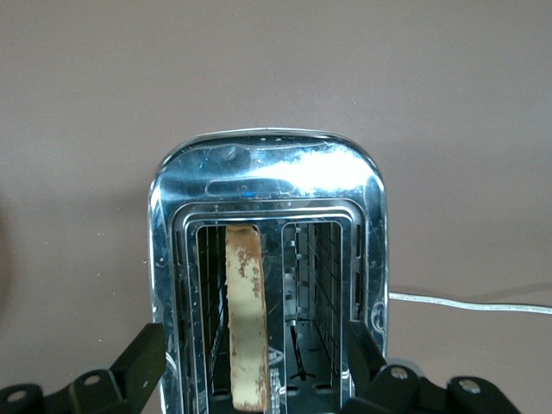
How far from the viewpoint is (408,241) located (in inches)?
15.52

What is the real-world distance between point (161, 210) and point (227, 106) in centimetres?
20.2

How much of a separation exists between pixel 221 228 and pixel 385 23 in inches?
11.72

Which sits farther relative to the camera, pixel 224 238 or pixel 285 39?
pixel 285 39

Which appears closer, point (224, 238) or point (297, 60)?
point (224, 238)

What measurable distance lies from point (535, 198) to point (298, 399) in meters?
0.364

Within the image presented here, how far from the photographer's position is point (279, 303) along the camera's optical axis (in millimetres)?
207

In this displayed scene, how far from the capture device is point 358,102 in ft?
1.215

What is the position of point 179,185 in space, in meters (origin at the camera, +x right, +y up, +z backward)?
(-0.057, 0.014, -0.193)

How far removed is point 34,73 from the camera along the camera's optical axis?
34.7 centimetres

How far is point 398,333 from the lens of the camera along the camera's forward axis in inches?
16.05

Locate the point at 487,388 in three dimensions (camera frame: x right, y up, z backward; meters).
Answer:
(0.061, -0.052, -0.095)

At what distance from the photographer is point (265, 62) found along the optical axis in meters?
0.359

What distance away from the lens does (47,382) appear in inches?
15.32

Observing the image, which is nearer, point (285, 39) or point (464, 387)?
point (464, 387)

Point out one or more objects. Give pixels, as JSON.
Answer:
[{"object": "white cord", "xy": [467, 305]}]

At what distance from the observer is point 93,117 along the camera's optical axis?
356 millimetres

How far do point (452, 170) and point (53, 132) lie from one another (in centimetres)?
44.7
